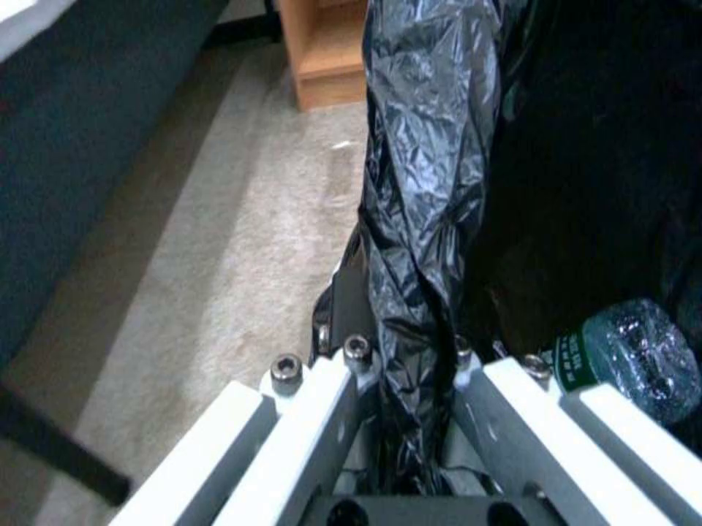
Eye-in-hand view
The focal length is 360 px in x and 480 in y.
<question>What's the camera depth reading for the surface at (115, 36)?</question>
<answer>42.9 cm</answer>
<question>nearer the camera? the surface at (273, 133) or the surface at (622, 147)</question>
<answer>the surface at (622, 147)</answer>
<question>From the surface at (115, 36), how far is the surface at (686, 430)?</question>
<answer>58.2 cm</answer>
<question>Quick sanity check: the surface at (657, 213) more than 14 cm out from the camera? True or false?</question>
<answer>true</answer>
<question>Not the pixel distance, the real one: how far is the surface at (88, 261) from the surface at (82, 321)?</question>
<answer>12.1 cm</answer>
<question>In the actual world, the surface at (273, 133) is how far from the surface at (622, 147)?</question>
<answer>72.4 cm</answer>
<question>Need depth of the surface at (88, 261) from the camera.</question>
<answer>67.7 cm</answer>
